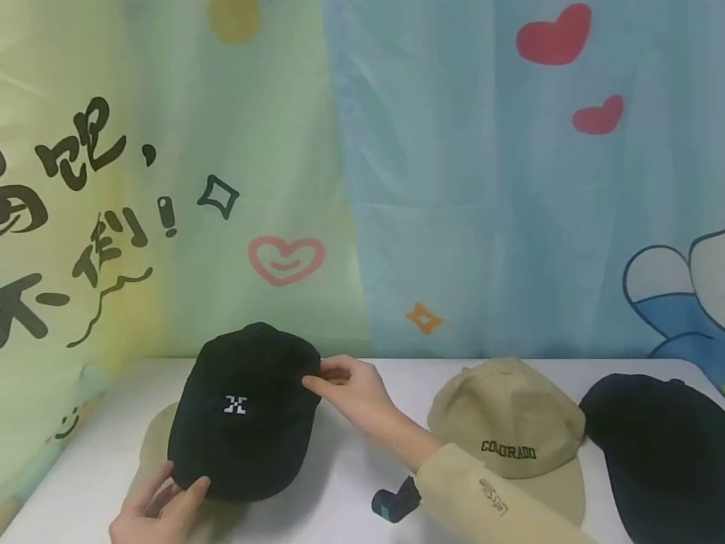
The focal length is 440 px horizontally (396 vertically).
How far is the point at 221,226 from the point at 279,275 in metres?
0.128

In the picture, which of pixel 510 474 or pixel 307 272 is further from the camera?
pixel 307 272

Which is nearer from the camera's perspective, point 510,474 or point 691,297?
point 510,474

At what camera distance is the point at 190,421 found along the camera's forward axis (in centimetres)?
53.9

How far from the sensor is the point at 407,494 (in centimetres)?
45.2

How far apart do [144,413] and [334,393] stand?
0.394 meters

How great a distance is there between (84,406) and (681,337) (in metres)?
0.956

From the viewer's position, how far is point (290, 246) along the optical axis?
68.6 centimetres

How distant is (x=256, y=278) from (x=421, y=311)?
11.21 inches

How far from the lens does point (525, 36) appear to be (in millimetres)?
497

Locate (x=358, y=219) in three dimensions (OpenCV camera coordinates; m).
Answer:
(-0.006, -0.087, 0.649)

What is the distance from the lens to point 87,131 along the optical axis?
507mm

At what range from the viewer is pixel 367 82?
0.523 metres

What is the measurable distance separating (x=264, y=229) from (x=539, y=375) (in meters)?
0.463

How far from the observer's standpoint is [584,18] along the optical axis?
48.5 cm

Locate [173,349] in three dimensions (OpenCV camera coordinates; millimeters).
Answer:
(-347, 157, 789)

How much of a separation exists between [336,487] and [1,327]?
18.68 inches

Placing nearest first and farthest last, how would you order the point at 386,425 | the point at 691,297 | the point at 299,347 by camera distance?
the point at 386,425, the point at 299,347, the point at 691,297

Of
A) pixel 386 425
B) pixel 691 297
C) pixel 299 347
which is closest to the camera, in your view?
pixel 386 425

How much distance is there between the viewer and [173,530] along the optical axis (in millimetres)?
425

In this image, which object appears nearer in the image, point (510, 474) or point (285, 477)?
point (285, 477)

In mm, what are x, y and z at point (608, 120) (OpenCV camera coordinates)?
(291, -200, 539)

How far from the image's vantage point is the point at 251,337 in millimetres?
578
